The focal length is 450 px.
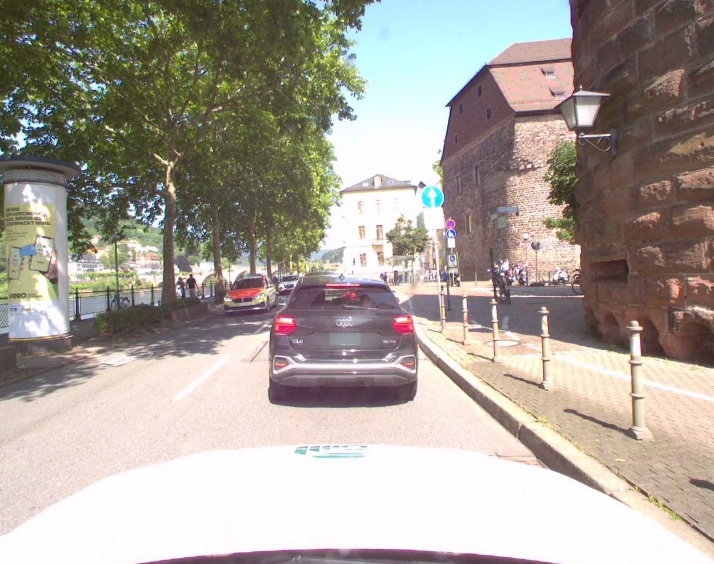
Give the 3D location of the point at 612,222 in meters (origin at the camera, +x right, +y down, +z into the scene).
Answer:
(3.78, -0.88, 7.06)

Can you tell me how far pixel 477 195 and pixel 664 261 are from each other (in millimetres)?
42466

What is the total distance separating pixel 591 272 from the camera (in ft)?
26.0

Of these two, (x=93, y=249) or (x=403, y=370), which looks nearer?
(x=403, y=370)

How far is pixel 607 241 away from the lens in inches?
285

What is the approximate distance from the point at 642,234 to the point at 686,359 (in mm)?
1682

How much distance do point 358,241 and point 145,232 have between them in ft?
140

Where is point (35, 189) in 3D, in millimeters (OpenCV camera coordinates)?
(-7161, -2024, 9451)

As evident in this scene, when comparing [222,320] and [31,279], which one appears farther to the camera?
[222,320]

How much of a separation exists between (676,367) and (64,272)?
11.6 m

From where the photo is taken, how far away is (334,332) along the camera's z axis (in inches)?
199

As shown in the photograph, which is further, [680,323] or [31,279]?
[31,279]

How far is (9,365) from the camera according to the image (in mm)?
7732

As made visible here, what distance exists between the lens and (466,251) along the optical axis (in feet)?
165

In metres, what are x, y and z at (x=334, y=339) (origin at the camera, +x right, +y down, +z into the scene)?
(-0.28, 0.63, 5.09)

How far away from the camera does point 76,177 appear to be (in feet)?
34.8

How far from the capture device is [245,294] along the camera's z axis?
60.5 ft

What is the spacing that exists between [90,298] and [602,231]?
60.2ft

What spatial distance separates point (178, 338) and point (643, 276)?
1038 cm

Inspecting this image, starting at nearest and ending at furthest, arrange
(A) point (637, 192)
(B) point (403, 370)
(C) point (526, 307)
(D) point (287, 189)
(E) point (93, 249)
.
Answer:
(B) point (403, 370) < (A) point (637, 192) < (C) point (526, 307) < (E) point (93, 249) < (D) point (287, 189)

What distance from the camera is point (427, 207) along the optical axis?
11267 mm

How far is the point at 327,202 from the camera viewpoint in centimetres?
3823

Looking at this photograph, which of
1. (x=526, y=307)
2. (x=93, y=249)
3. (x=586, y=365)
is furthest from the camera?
(x=93, y=249)
